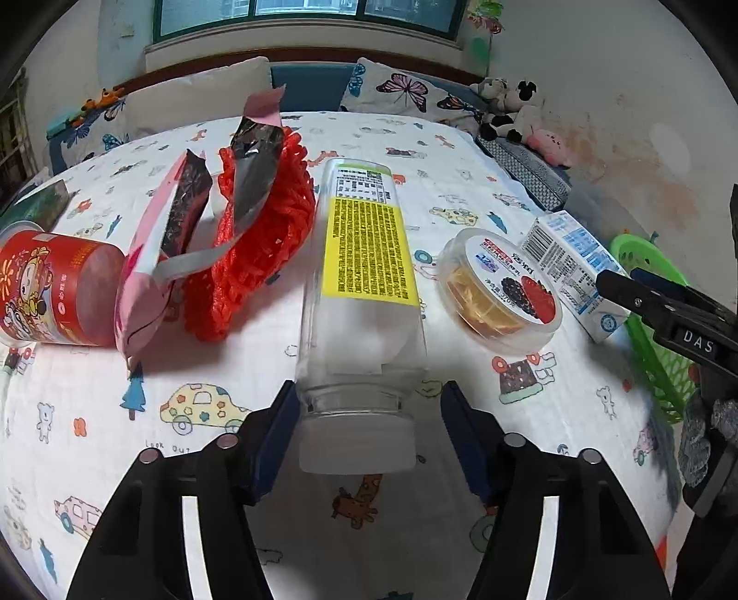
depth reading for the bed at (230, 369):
5 in
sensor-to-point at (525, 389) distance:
6 in
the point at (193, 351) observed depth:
5 in
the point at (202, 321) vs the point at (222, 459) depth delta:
2 in
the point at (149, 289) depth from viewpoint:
3 in
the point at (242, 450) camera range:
3 in
